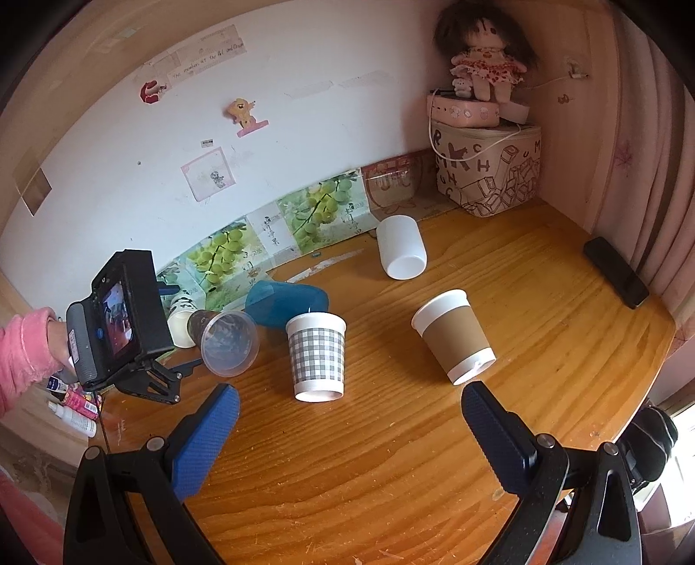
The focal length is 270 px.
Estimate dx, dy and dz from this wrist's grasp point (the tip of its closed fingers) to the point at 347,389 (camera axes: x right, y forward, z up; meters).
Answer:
(-0.006, 0.170, -0.059)

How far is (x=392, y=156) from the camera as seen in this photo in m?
0.433

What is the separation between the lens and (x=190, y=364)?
270 mm

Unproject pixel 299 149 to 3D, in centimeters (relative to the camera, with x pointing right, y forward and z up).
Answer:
(-8.4, 37.0, 25.1)

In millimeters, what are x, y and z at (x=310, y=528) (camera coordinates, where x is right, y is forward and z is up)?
(-43, 204, -228)

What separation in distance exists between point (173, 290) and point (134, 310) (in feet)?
0.488

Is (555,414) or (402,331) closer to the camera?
(555,414)

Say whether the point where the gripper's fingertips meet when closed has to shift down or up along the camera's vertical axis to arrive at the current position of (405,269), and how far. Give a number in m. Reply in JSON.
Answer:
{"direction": "up", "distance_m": 0.087}

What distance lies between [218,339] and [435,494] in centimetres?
31.5

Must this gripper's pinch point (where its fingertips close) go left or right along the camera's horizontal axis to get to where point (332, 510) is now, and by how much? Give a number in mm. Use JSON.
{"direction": "left", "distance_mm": 21}

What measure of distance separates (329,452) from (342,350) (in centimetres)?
11.5

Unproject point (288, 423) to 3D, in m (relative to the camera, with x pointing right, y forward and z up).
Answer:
(-0.074, 0.287, -0.136)

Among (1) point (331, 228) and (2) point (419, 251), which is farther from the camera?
(1) point (331, 228)

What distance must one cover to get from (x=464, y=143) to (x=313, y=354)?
1.265 feet

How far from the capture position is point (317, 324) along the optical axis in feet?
0.935

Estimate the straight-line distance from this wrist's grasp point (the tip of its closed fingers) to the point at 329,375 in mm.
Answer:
141

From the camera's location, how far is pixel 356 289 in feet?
1.278

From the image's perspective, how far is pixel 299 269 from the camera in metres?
0.449

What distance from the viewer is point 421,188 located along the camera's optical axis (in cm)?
50.1

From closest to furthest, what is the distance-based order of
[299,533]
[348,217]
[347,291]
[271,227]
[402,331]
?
[299,533]
[402,331]
[347,291]
[271,227]
[348,217]

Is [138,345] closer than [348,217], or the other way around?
[138,345]

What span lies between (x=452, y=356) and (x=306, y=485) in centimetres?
20.4

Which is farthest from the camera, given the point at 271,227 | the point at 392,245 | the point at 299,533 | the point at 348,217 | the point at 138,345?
the point at 348,217

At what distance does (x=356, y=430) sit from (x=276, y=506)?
130mm

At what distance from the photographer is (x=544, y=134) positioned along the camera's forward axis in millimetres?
325

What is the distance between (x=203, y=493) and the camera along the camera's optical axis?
0.241 metres

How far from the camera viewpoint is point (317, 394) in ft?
0.908
